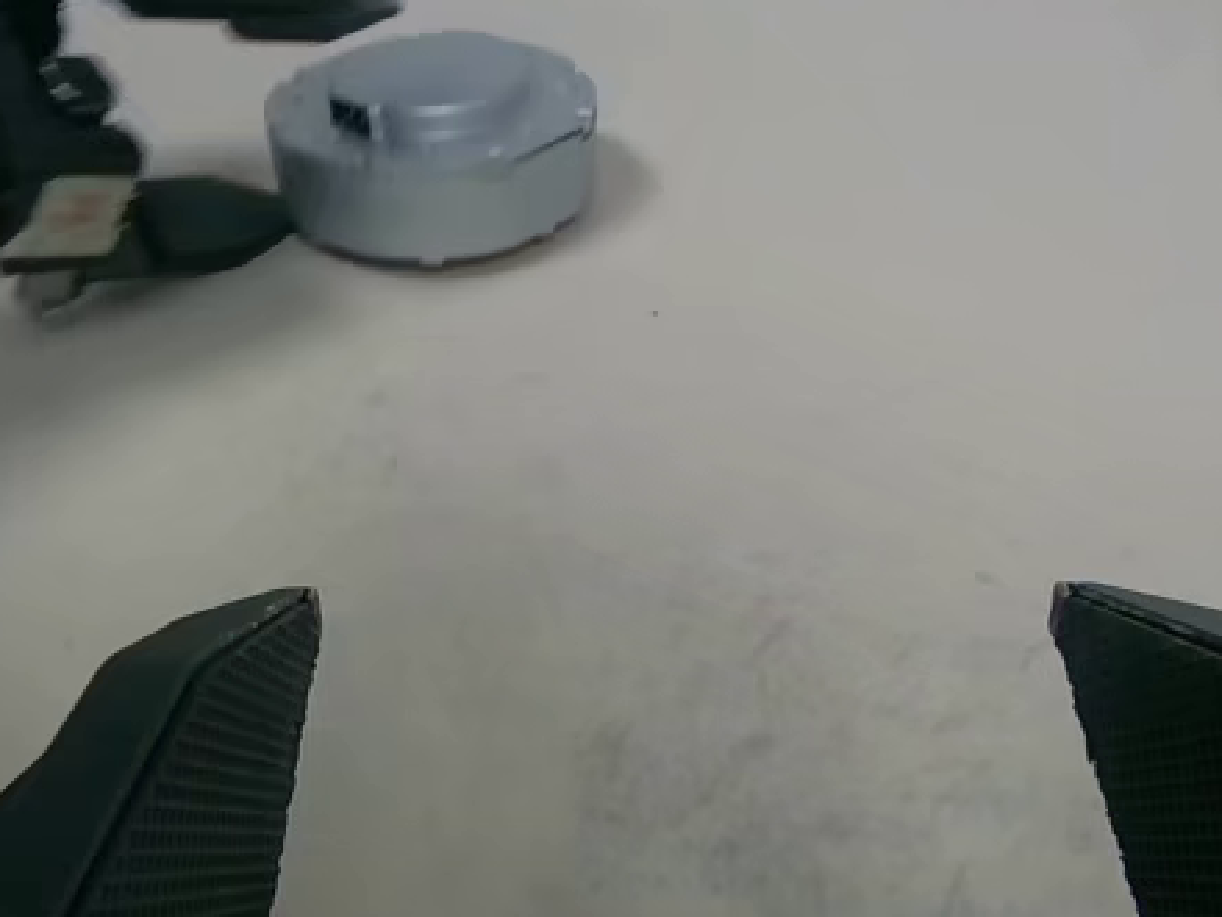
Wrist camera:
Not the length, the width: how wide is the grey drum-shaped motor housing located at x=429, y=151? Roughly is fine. 3 inches
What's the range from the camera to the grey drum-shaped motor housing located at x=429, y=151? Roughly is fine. 11 inches
